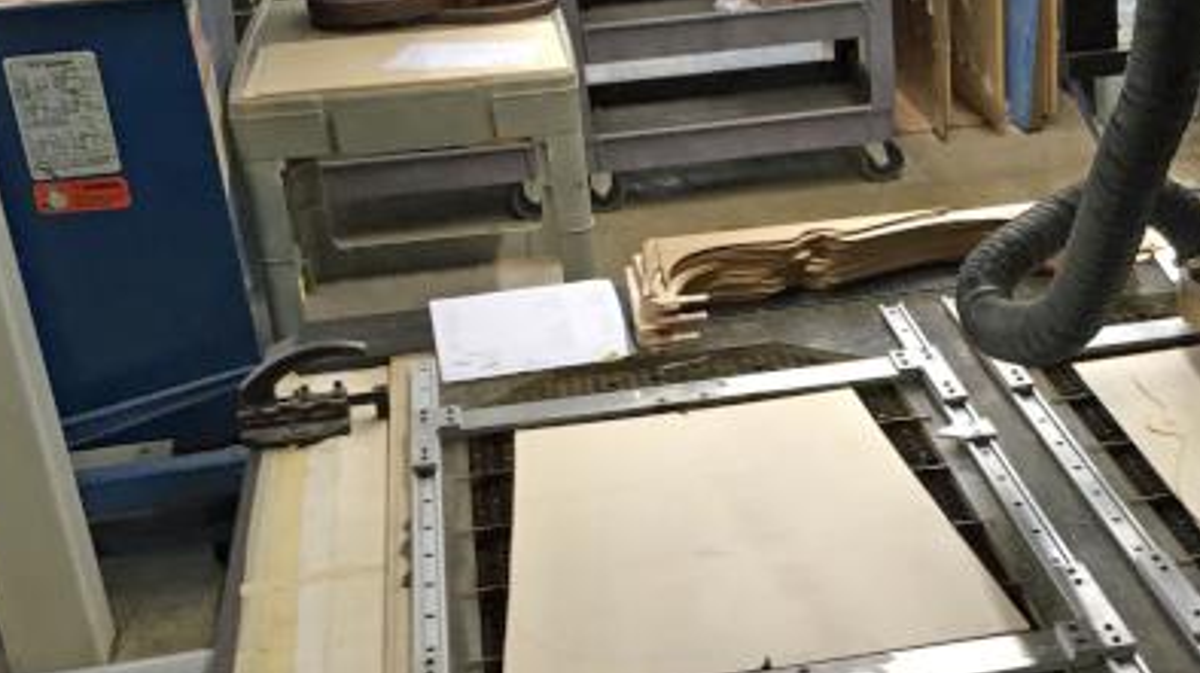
What's the depth of the wooden board stack at x=790, y=263 in this frame (metres)? Digits only. 3.04
